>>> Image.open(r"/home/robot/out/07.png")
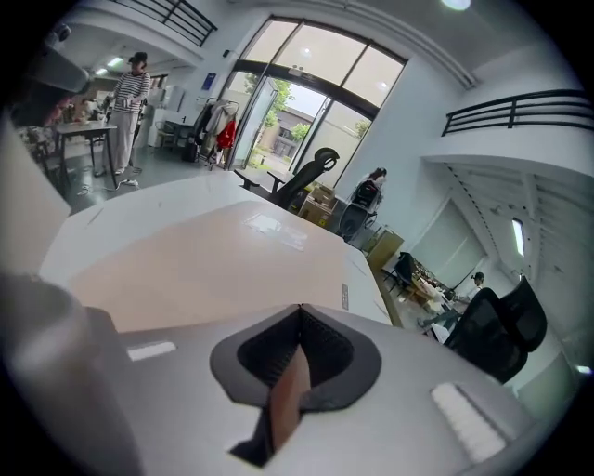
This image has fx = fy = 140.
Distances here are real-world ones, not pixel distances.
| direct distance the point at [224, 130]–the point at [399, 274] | 4.44 m |
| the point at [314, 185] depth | 2.81 m |
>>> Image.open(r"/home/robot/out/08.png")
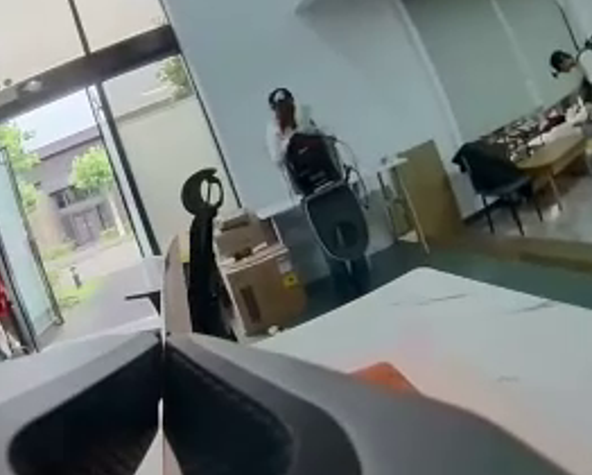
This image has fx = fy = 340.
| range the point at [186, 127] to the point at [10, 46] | 2.09 m |
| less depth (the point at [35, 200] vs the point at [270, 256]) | the point at [270, 256] |
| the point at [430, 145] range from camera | 3.22 m |
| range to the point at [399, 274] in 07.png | 2.44 m |
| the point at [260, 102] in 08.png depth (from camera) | 2.82 m |
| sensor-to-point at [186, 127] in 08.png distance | 2.89 m |
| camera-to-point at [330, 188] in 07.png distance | 2.46 m |
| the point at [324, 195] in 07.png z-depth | 2.38 m |
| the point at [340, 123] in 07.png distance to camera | 2.24 m |
